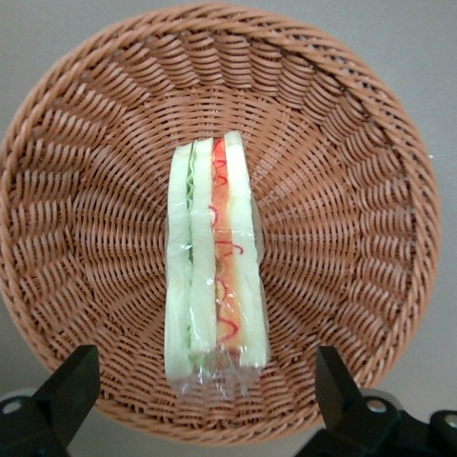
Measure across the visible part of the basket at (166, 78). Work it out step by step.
Physical size ≈ 29.1 cm
Edges: (30, 348), (396, 100)
Size in pixels = √((396 - 30)² + (348 - 100)²) = 442 px
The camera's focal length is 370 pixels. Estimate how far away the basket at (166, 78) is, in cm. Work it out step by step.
Distance = focal length · physical size / size in pixels = 370 · 29.1 / 442 = 24.4 cm
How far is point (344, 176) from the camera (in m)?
0.269
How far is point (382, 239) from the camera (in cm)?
25.7
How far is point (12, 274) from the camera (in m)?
0.250
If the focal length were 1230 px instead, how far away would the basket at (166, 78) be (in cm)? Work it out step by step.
Distance = focal length · physical size / size in pixels = 1230 · 29.1 / 442 = 81.0 cm
